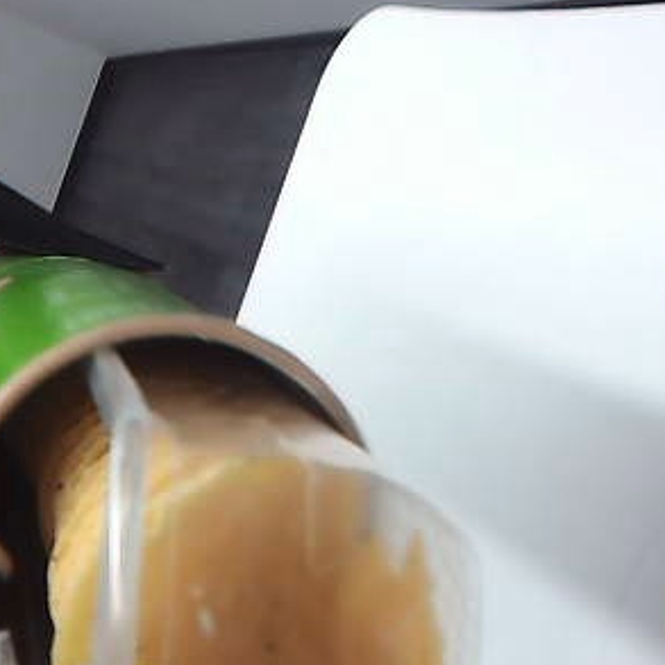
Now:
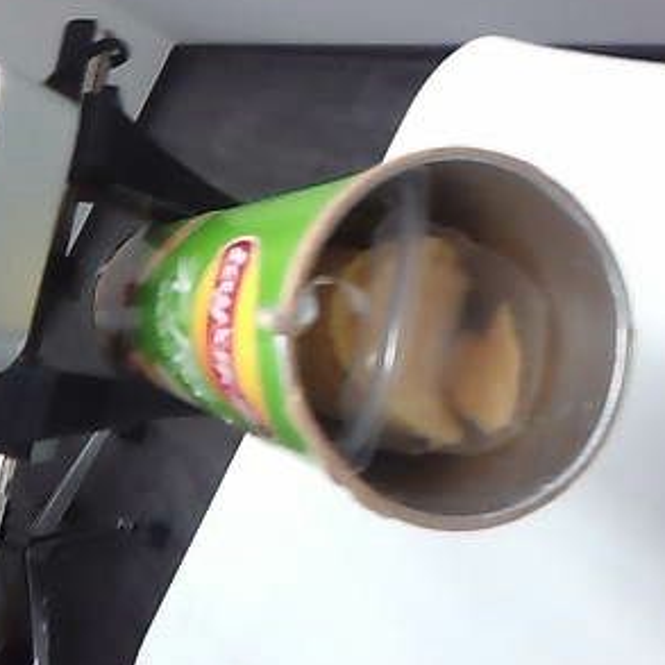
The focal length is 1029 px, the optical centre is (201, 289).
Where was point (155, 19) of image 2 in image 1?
[84, 36]
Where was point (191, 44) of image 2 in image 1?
[126, 56]
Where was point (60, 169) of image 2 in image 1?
moved
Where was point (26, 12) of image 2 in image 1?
out of view
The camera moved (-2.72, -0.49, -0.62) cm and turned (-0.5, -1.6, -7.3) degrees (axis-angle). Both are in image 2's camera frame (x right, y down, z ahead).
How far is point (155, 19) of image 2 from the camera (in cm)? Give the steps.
Same point in image 1: (84, 36)
Lens distortion: small
Corrected for the turn = (84, 36) rotated by (0.5, 1.6, 7.3) degrees = (146, 16)
Disparity in x = 146 − 155 = -9 px, too small to triangulate
Depth by eye ≈ 298.2 cm
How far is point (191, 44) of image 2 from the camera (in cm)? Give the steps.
Same point in image 1: (126, 56)
Lens distortion: small
Corrected for the turn = (126, 56) rotated by (0.5, 1.6, 7.3) degrees = (185, 41)
Disparity in x = 185 − 191 = -6 px, too small to triangulate
Depth by eye ≈ 310.7 cm
